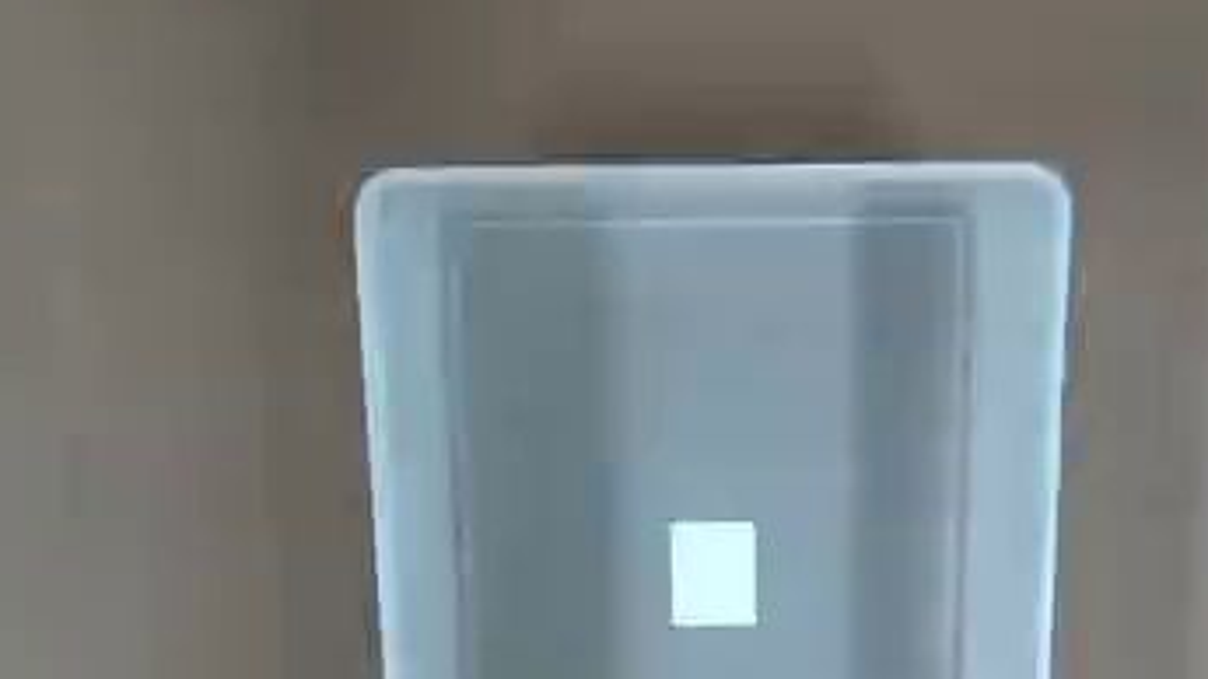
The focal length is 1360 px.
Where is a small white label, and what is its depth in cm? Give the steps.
Position in the image: (716, 572)
Endpoints: (714, 523), (714, 628)
Size in pixels = 628 - 523 = 105 px
Actual size ~ 4.6 cm
Distance = focal length * actual size / size in pixels = 1360 * 4.6 / 105 = 59.6 cm
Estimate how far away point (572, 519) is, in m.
0.576
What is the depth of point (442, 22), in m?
0.535
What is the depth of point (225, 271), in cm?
55.3
